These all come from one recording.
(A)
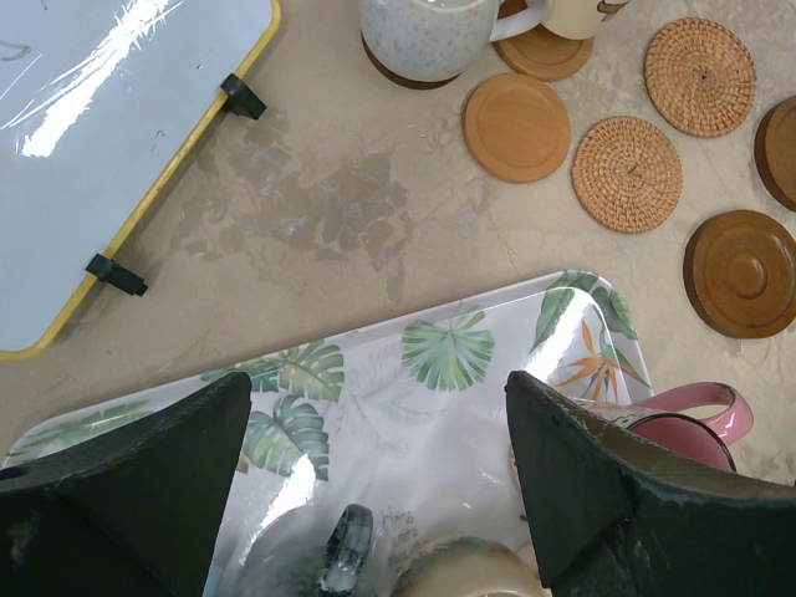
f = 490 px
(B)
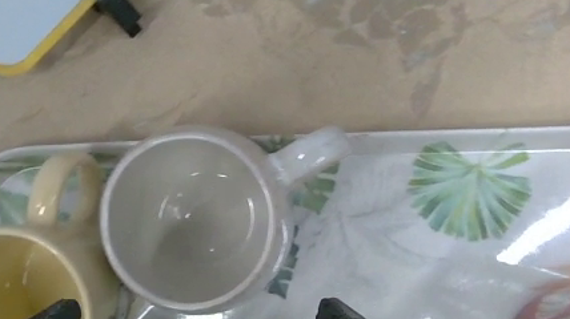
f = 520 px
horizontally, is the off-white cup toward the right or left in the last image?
left
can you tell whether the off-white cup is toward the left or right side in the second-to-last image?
right
